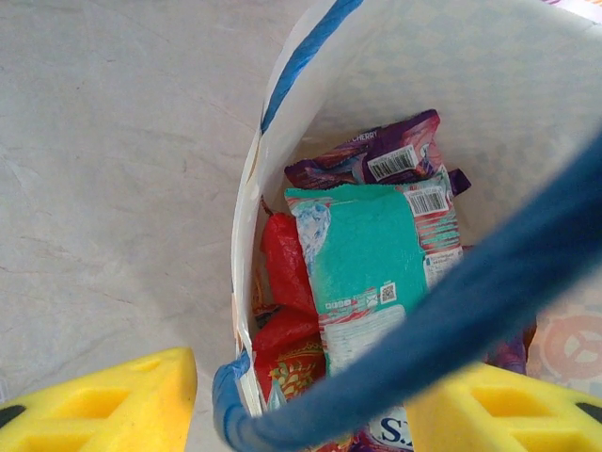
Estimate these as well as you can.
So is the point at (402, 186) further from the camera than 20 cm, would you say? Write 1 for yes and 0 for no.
1
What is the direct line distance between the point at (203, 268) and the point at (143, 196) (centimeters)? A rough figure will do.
roughly 9 cm
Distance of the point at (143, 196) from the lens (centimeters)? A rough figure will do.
The depth is 36 cm.
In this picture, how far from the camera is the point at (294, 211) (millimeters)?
Close to 227 mm.
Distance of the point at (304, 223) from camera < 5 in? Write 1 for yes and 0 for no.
0
